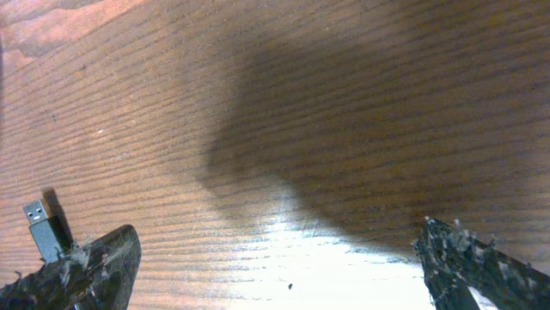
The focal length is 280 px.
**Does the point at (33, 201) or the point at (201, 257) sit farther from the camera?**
the point at (33, 201)

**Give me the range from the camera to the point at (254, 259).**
around 0.124 m

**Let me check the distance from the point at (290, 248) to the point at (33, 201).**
around 0.169 m

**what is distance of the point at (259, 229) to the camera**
around 0.122 m

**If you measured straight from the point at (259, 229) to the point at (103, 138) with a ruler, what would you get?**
around 0.099 m

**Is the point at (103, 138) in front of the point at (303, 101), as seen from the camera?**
no

